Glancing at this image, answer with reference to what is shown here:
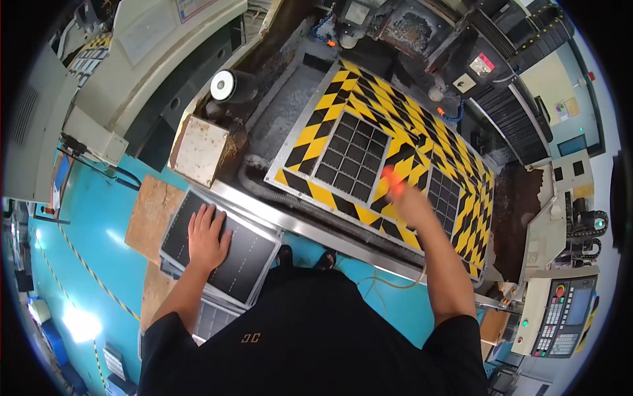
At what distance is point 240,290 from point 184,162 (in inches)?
12.82

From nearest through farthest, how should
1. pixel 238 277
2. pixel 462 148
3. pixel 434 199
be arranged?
pixel 238 277 < pixel 434 199 < pixel 462 148

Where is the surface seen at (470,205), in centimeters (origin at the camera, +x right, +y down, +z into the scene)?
(66.4, 2.3, 69.5)

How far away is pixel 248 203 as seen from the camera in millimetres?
413

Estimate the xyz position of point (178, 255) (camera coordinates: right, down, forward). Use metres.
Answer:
(-0.347, 0.140, 0.413)

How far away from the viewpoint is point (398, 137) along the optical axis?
2.157 feet

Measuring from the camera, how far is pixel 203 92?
358 millimetres

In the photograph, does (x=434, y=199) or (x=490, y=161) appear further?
(x=490, y=161)

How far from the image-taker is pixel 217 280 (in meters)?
0.43

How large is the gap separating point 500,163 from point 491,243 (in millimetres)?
536

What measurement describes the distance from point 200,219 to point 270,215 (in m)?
0.17

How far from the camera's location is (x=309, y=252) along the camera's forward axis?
4.315 ft

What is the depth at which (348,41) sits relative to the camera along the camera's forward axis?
55.1 centimetres

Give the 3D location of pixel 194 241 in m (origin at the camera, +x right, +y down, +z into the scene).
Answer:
(-0.276, 0.093, 0.396)

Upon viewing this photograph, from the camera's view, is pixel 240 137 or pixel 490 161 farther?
pixel 490 161

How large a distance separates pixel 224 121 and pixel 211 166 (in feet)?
0.45

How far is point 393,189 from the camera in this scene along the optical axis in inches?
18.01

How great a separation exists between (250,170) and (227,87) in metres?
0.29

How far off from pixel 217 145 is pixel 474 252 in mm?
990

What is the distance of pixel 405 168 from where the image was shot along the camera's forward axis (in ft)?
2.09

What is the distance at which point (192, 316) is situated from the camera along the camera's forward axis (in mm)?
306

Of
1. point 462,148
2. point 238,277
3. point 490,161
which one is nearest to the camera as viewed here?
point 238,277
